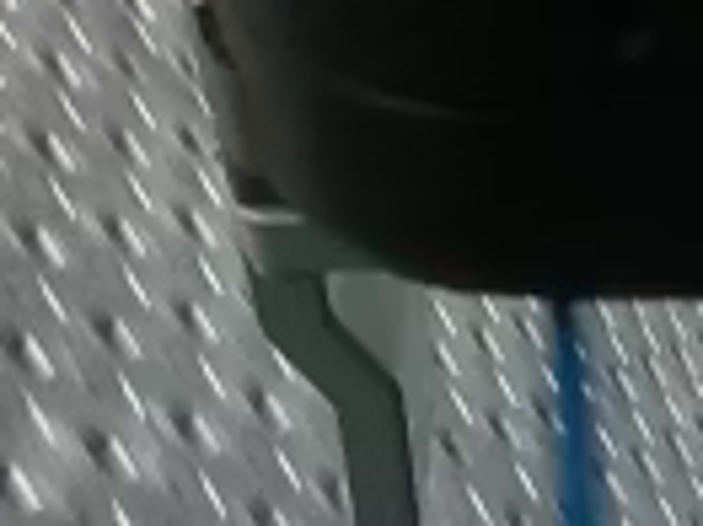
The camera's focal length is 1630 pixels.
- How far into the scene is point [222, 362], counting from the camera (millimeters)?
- 287 mm.
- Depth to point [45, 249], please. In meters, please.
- 0.281 m.
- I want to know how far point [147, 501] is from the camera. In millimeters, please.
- 248 mm.
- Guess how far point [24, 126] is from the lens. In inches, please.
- 12.0 in.
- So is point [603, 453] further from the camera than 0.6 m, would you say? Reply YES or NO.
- NO.
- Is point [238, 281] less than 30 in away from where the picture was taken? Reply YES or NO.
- YES.
